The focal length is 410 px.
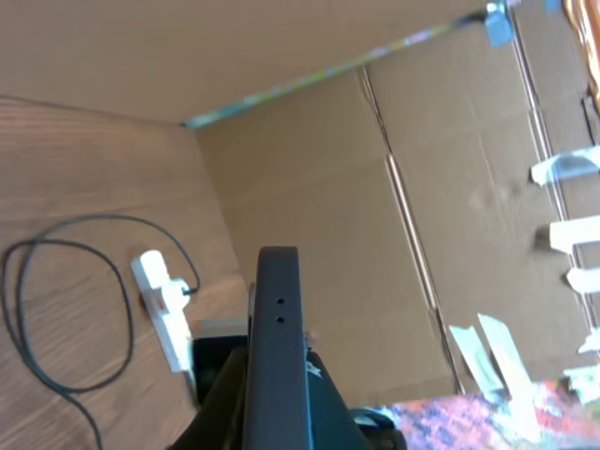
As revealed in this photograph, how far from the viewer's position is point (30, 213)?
501 millimetres

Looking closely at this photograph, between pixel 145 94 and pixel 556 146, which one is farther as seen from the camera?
pixel 556 146

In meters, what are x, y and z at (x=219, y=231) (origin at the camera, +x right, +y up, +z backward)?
(-0.201, -0.017, -1.001)

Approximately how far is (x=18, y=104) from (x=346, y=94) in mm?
650

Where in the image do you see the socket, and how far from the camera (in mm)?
(165,320), 663 mm

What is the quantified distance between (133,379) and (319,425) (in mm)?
615

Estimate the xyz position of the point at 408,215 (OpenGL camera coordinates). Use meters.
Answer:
(0.247, 0.022, -0.946)

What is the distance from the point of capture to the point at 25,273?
1.541 ft

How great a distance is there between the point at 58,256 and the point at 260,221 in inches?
21.70

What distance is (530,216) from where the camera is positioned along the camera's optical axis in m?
0.891

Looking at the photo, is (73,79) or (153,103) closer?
(73,79)

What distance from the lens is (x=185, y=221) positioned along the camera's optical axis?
0.862 meters

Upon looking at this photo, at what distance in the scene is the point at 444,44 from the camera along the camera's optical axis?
879mm

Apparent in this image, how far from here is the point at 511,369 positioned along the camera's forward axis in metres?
0.952

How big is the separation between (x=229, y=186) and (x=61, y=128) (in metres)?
0.475

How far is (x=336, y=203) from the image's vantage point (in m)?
0.977

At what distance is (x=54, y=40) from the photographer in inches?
17.00

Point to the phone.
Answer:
(279, 338)

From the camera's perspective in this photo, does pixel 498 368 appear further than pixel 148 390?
Yes
